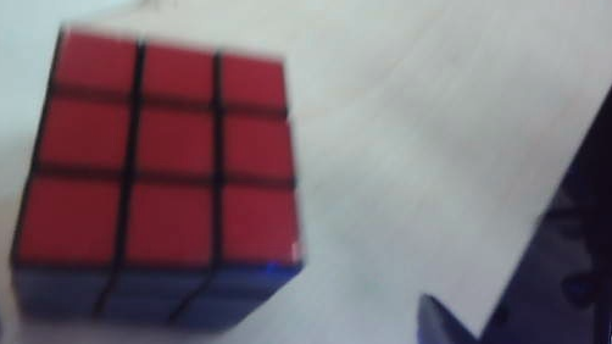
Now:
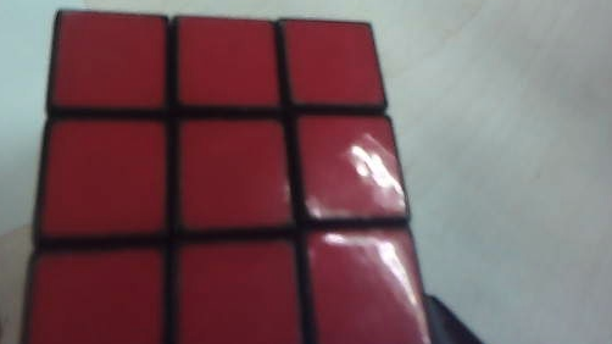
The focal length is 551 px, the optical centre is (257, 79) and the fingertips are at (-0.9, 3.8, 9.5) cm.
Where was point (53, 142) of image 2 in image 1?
[53, 105]
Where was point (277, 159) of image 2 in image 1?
[206, 139]
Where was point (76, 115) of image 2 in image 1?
[68, 94]
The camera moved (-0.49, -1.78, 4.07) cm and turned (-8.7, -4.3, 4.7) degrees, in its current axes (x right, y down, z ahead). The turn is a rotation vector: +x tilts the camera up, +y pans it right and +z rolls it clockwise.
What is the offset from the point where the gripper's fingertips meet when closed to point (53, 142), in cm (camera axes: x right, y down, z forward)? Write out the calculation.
In image 1: (53, 105)
Lens distortion: small
Corrected for the turn = (53, 105) rotated by (8.7, 4.3, -4.7) degrees = (98, 36)
Disparity in y = 36 - 142 = -106 px
Pixels from centre = 36 - 79 = -43 px
Depth = (focal length · move down - pixels from centre · move ahead) / disparity = (551 · (-1.78) - (-43) · 4.07) / (-106) = (-980.78 - (-175.01)) / (-106) = -805.77 / (-106) = 7.6 cm
Right of the camera = (x - centre x) · depth / focal length = (53 - 257) · 7.6 / 551 = -2.8 cm
Down from the camera = (y - centre y) · depth / focal length = (142 - 79) · 7.6 / 551 = 0.9 cm
From the fingertips = (right, down, depth) - fingertips = (-2.8, 0.9, 7.6) - (-0.9, 3.8, 9.5) = (-1.9, -2.9, -1.9) cm
Would the fingertips close on that exact spot? no
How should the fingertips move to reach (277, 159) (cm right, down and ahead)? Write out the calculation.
In image 1: (206, 139)
Lens distortion: small
Corrected for the turn = (206, 139) rotated by (8.7, 4.3, -4.7) degrees = (249, 57)
Disparity in y = 57 - 159 = -102 px
Pixels from centre = 57 - 79 = -22 px
Depth = (focal length · move down - pixels from centre · move ahead) / disparity = (551 · (-1.78) - (-22) · 4.07) / (-102) = (-980.78 - (-89.54)) / (-102) = -891.24 / (-102) = 8.7 cm
Right of the camera = (x - centre x) · depth / focal length = (277 - 257) · 8.7 / 551 = 0.3 cm
Down from the camera = (y - centre y) · depth / focal length = (159 - 79) · 8.7 / 551 = 1.3 cm
From the fingertips = (right, down, depth) - fingertips = (0.3, 1.3, 8.7) - (-0.9, 3.8, 9.5) = (1.2, -2.5, -0.8) cm
Would the fingertips close on that exact spot? no
